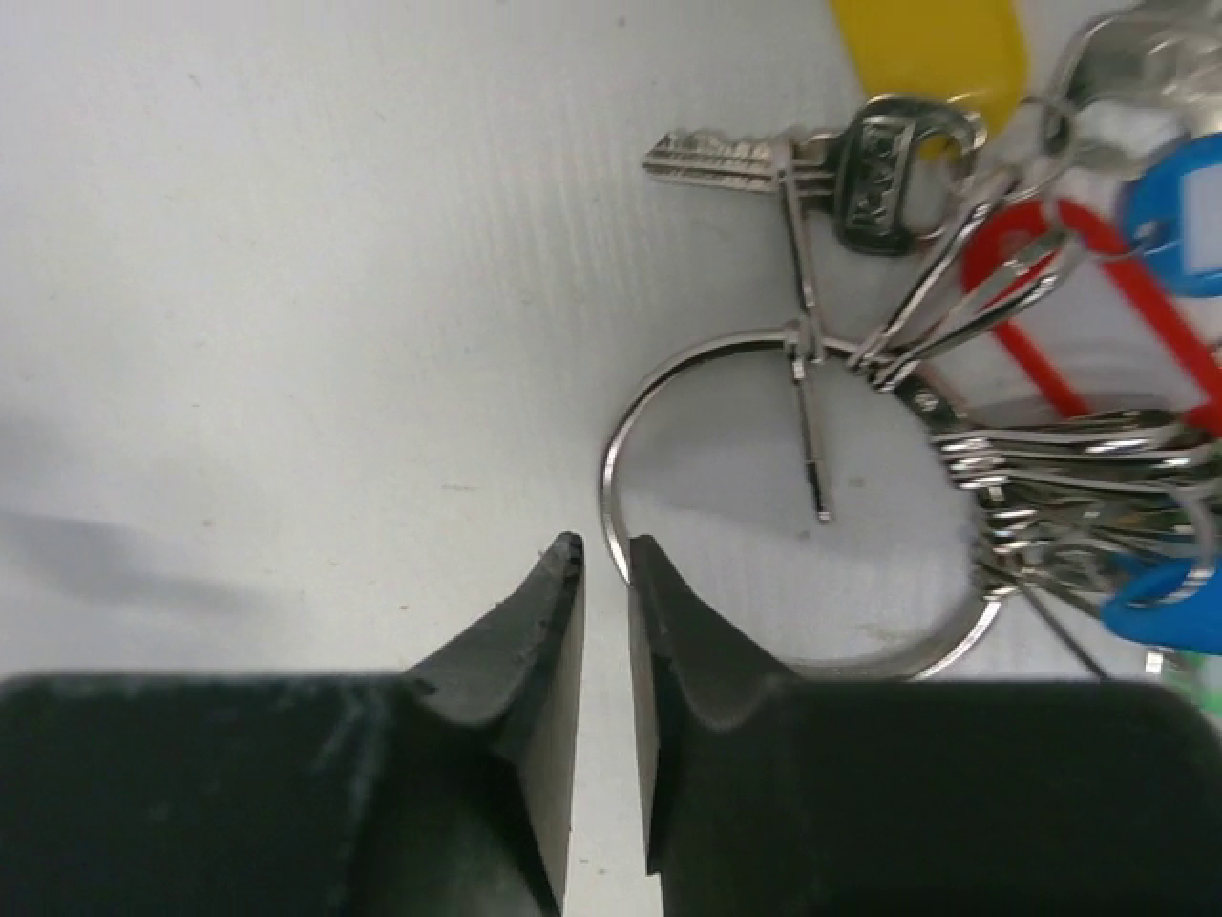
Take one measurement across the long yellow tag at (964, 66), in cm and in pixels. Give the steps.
True size ≈ 2.4 cm
Edge pixels: (856, 66), (1026, 66)
Apparent size = 1026 - 856 = 170 px
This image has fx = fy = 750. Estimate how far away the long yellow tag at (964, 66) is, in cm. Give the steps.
Depth = focal length * true size / apparent size = 750 * 2.4 / 170 = 10.6 cm
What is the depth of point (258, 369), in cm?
19.9
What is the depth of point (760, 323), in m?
0.139
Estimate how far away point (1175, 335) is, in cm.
11.1
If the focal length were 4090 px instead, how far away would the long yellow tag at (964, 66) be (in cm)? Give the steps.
Depth = focal length * true size / apparent size = 4090 * 2.4 / 170 = 57.7 cm
